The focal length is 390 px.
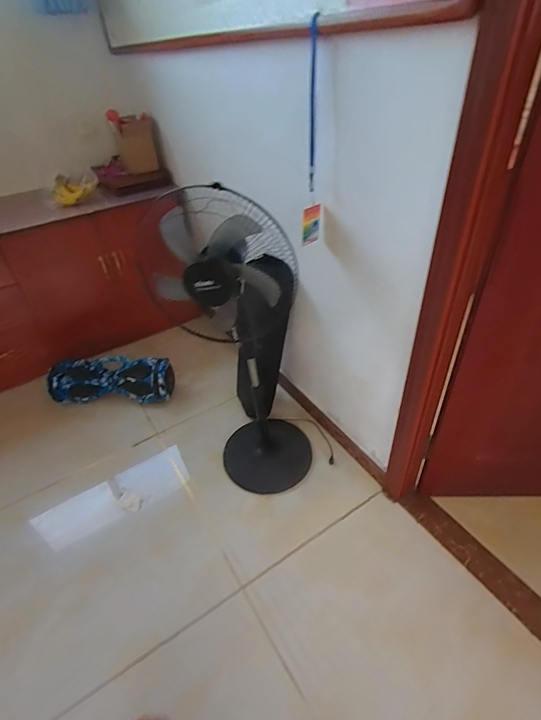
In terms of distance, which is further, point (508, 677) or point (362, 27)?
point (508, 677)

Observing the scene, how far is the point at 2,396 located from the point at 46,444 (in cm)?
49.5

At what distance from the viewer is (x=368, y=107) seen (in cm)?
97.9

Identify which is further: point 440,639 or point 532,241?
point 440,639

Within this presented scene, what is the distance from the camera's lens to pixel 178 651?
1.182m

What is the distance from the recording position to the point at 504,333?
105.8 cm

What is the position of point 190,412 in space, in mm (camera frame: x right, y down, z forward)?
(-400, 260, 1954)

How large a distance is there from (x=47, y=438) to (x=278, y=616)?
1.303 metres

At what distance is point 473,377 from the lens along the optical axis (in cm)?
117.3

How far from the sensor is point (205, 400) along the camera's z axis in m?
2.002

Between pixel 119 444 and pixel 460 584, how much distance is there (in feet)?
4.790

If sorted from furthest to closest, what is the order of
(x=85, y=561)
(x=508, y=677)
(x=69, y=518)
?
(x=69, y=518), (x=85, y=561), (x=508, y=677)

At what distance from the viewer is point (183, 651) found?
1180 mm

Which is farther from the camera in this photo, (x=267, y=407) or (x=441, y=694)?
(x=267, y=407)

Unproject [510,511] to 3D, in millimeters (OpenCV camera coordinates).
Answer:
(896, 567, 1461)

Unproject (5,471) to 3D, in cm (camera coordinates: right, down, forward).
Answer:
(-114.7, 48.5, 169.4)

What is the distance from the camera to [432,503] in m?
1.494

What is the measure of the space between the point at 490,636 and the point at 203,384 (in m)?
1.532

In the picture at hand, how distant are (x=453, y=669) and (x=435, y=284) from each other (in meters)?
1.044

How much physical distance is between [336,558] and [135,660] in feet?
2.256

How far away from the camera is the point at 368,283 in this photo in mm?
1326

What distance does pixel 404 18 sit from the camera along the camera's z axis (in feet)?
2.628

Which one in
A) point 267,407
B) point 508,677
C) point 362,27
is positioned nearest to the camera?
point 362,27
